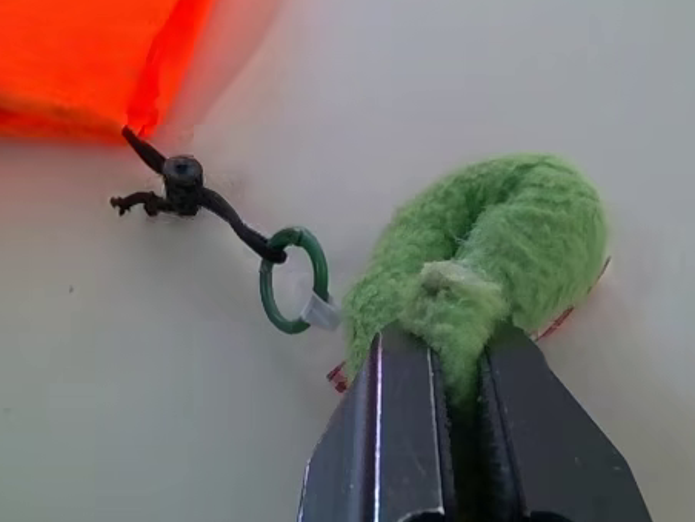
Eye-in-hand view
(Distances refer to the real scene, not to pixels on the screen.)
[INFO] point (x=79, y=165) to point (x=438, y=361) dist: 0.152 metres
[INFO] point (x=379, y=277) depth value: 0.105 metres
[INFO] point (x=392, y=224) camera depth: 0.116 metres
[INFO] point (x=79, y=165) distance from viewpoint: 0.189 metres
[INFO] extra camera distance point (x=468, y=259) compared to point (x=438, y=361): 0.023 metres
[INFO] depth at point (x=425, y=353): 0.075 metres
